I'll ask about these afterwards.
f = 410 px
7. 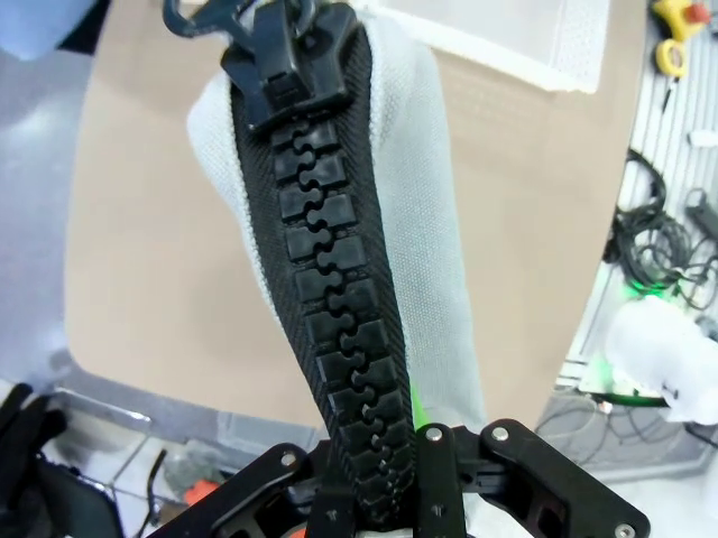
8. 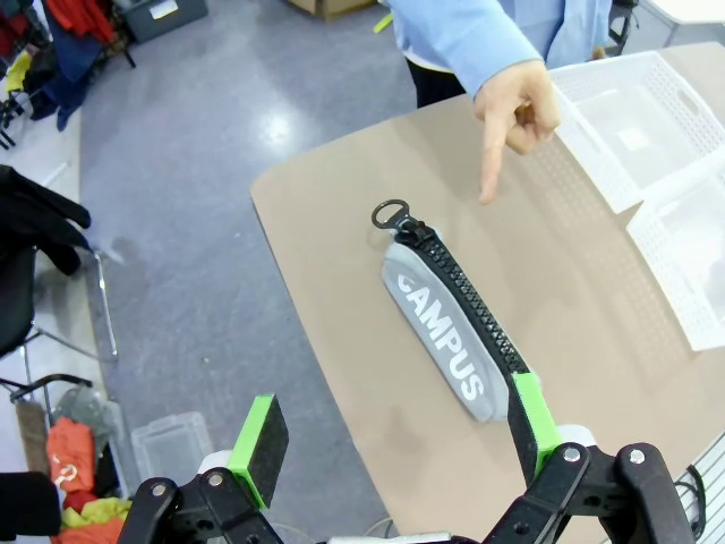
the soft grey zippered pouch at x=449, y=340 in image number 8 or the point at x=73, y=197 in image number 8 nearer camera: The soft grey zippered pouch at x=449, y=340 in image number 8.
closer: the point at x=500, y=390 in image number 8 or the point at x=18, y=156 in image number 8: The point at x=500, y=390 in image number 8.
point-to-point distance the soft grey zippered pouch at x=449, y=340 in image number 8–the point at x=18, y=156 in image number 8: 2766mm.
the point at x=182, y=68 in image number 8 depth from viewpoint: 1920mm.
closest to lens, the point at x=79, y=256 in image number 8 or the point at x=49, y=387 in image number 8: The point at x=49, y=387 in image number 8.
